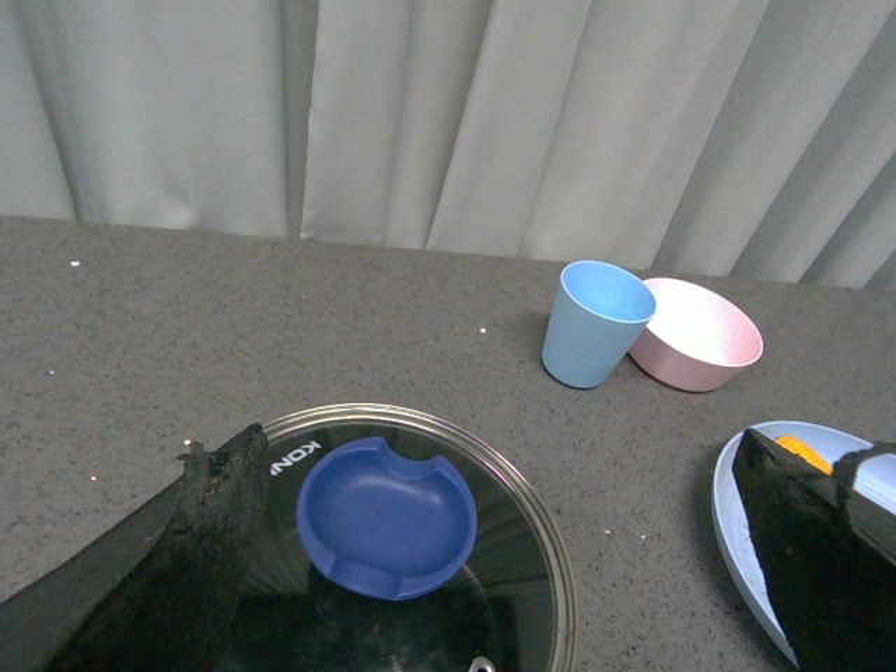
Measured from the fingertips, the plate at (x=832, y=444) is 0.431 metres away.
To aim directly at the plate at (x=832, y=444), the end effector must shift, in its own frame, down.
